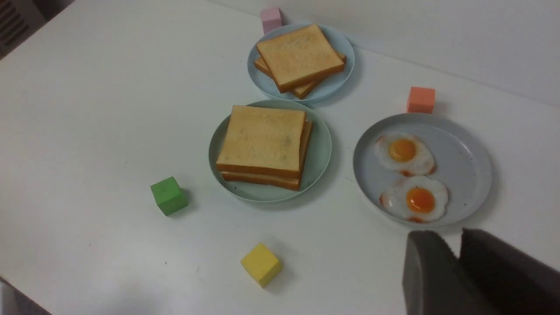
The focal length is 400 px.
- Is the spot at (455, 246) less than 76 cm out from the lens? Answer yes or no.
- yes
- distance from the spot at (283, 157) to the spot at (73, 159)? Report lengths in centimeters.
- about 35.0 cm
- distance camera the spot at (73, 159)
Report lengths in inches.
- about 25.3 in
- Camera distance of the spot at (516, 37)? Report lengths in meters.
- about 0.566 m
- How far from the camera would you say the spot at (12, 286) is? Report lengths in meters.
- about 0.542 m
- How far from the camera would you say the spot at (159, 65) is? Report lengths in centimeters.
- about 74.6 cm
